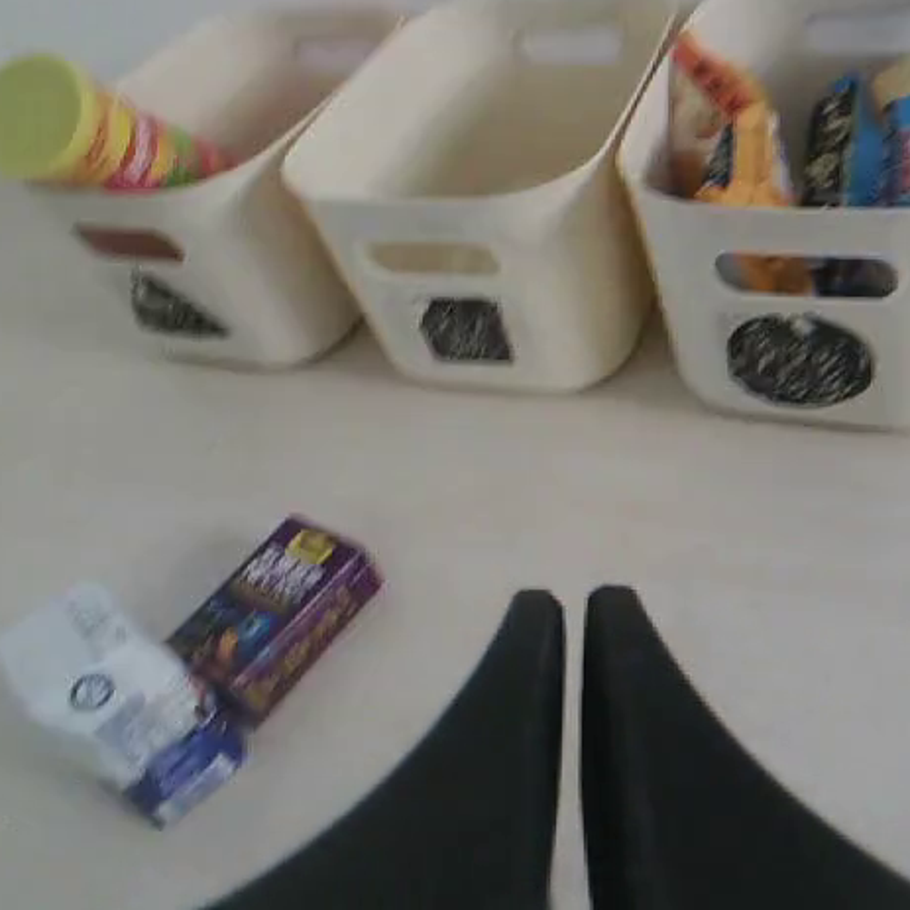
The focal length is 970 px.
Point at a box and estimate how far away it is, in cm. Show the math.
Position in the image: (272, 620)
Edge pixels: (237, 570), (322, 652)
Size in pixels = √((322 − 237)² + (652 − 570)²) = 118 px
True size ≈ 5.6 cm
Depth = focal length × true size ÷ size in pixels = 970 × 5.6 ÷ 118 = 46.0 cm
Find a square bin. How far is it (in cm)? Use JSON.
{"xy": [455, 177], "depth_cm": 65.6}
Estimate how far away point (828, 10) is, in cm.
56.4
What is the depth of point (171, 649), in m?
0.427
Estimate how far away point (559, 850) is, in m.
0.365
